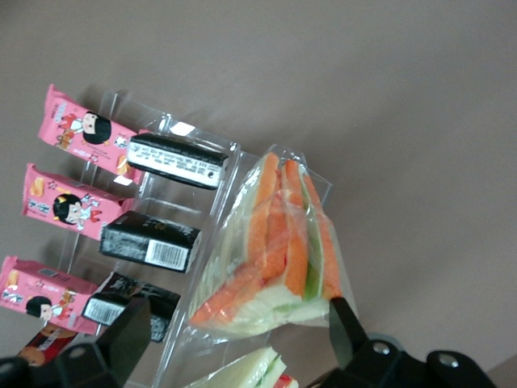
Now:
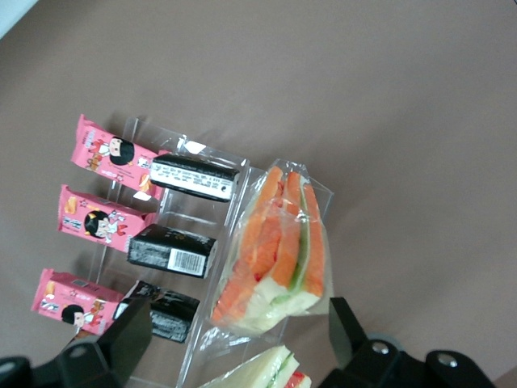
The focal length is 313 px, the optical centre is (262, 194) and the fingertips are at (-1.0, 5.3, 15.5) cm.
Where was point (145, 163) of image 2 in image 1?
[123, 143]
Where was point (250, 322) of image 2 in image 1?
[237, 326]
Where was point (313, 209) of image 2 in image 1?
[316, 203]
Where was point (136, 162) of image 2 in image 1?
[113, 141]
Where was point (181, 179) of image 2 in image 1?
[163, 162]
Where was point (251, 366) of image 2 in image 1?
[235, 369]
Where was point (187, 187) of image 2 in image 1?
[170, 171]
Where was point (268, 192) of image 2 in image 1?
[268, 183]
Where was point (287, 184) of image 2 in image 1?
[286, 174]
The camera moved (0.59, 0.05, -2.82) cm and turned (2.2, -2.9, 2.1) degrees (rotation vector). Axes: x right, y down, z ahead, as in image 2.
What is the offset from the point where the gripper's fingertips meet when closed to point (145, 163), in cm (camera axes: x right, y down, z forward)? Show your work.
Match in image 1: (123, 143)
Lens distortion: small
With the camera's turn undone = (123, 143) rotated by (-2.2, 2.9, -2.1) degrees = (141, 161)
Shift in x = 141 - 145 = -4 px, too small to triangulate
Depth ≈ 35.1 cm
Right of the camera = (x - centre x) · depth / focal length = (145 - 262) · 35.1 / 313 = -13.1 cm
Down from the camera = (y - centre y) · depth / focal length = (163 - 194) · 35.1 / 313 = -3.5 cm
Offset = (right, down, depth) - fingertips = (-13.1, -3.5, 35.1) - (-1.0, 5.3, 15.5) = (-12.1, -8.8, 19.6) cm
Between the fingers? no
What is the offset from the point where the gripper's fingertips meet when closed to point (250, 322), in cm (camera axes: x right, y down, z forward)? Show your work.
Match in image 1: (237, 326)
Lens distortion: small
With the camera's turn undone = (237, 326) rotated by (-2.2, 2.9, -2.1) degrees = (258, 341)
Shift in y = 341 - 322 = 19 px
Pixels from centre = 341 - 194 = 147 px
Depth = (focal length · move down - pixels from centre · move ahead) / shift = (313 · 0.05 - 147 · (-2.82)) / 19 = (15.65 - (-414.54)) / 19 = 430.19 / 19 = 22.6 cm
Right of the camera = (x - centre x) · depth / focal length = (250 - 262) · 22.6 / 313 = -0.9 cm
Down from the camera = (y - centre y) · depth / focal length = (322 - 194) · 22.6 / 313 = 9.2 cm
Offset = (right, down, depth) - fingertips = (-0.9, 9.2, 22.6) - (-1.0, 5.3, 15.5) = (0.1, 3.9, 7.1) cm
Between the fingers? no
